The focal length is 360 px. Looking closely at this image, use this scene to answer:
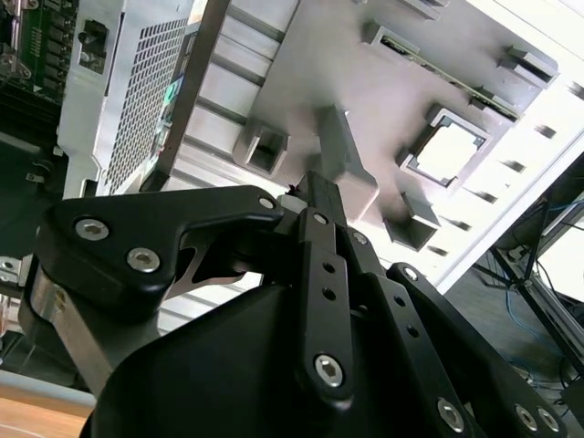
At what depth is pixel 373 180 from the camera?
213 mm

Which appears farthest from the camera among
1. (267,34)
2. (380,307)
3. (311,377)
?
(267,34)

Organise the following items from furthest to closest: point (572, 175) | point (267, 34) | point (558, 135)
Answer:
point (572, 175) > point (558, 135) > point (267, 34)

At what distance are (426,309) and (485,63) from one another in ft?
0.909

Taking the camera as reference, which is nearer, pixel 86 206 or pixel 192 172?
pixel 86 206

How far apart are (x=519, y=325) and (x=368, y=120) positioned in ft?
5.772

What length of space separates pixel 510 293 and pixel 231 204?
1.780m

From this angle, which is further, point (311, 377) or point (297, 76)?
point (297, 76)

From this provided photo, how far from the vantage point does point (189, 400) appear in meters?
0.055

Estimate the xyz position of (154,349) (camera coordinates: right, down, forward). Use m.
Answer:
(-0.023, 0.022, 0.060)

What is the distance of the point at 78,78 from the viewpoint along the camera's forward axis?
0.153 m

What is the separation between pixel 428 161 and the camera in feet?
1.089

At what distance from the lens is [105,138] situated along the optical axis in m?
0.178

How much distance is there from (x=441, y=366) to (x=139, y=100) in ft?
0.677

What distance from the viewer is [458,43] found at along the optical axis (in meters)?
0.291

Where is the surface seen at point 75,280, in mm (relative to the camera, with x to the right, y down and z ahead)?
(-42, 12, 70)

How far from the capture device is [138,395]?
5.2 cm

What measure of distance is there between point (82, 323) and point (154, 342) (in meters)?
0.017

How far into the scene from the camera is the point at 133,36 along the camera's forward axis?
0.523 ft

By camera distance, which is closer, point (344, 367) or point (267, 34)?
point (344, 367)

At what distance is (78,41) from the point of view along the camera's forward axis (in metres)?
0.146

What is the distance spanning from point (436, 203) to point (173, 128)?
0.878 feet

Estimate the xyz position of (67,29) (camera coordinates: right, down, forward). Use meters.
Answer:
(-0.172, -0.145, 0.276)
